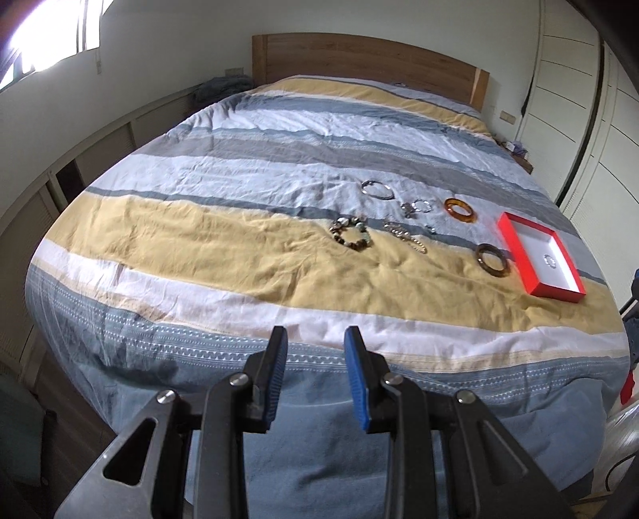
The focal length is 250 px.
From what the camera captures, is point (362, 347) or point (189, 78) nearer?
point (362, 347)

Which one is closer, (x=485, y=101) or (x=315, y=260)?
(x=315, y=260)

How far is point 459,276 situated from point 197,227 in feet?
1.40

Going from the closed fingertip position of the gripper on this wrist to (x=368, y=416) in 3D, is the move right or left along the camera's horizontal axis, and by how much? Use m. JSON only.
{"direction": "right", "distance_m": 0.017}

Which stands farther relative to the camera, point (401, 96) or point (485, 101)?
point (485, 101)

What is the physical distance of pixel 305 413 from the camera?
0.600 ft

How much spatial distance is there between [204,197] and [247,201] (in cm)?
9.1

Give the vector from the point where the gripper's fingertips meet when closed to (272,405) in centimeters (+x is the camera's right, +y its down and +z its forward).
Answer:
(-1.5, 1.1, -5.8)

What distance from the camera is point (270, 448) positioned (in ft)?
0.50

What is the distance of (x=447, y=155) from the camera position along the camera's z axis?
2.297ft

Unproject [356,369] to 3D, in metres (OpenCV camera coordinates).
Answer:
(0.015, 0.038, 0.087)

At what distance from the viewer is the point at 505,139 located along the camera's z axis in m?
1.49

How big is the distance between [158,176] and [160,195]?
0.10m

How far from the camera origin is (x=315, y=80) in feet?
4.01

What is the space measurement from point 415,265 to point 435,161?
49.0 centimetres

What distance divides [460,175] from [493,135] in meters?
1.73

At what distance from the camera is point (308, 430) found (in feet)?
0.55

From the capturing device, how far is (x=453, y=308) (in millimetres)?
292

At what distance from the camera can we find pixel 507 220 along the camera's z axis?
1.319 feet

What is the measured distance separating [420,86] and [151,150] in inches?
71.31

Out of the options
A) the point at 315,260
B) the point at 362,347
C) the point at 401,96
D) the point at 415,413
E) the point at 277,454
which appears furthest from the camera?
the point at 401,96

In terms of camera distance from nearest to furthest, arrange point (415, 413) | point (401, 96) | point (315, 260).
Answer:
point (415, 413) < point (315, 260) < point (401, 96)

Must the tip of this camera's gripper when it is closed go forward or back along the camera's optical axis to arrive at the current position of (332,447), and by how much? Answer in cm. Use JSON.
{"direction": "forward", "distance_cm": 2.7}

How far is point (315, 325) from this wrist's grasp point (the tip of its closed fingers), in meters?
0.15

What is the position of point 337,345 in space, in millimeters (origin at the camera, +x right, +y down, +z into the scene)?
(23, 83, 257)

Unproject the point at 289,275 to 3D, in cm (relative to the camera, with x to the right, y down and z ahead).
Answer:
(-3.5, 0.8, 32.0)

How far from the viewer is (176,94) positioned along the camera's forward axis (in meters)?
1.23
